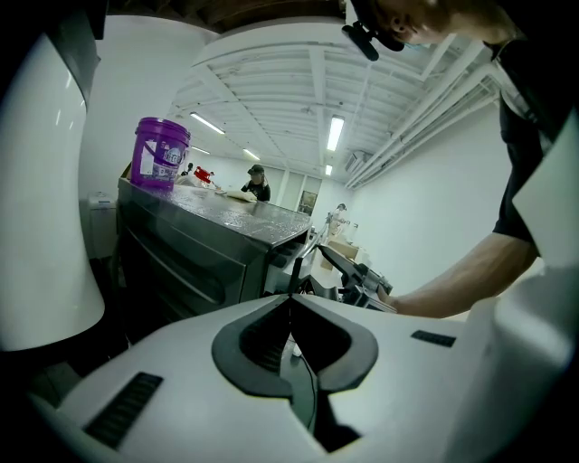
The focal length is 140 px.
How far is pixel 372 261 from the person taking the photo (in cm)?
222.8

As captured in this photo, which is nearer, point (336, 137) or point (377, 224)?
point (336, 137)

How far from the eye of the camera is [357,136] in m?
2.338

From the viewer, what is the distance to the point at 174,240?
6.47 inches

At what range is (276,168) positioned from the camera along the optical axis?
15.056ft

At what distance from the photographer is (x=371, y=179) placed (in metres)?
3.445

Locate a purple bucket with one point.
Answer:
(161,153)

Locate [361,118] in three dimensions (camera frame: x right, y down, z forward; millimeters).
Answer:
(1218, -1876, 1755)

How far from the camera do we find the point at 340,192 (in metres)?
4.400

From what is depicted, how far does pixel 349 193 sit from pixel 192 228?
491.2 cm

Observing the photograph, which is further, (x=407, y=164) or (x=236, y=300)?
(x=407, y=164)

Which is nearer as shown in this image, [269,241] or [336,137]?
[269,241]

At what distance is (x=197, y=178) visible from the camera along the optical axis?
66.9 centimetres

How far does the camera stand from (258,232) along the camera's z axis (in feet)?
0.516

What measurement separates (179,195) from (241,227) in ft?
0.676

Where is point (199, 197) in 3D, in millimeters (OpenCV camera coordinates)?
(-213, -77, 289)

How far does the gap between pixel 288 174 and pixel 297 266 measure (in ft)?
15.858

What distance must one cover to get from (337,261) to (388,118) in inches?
102.60
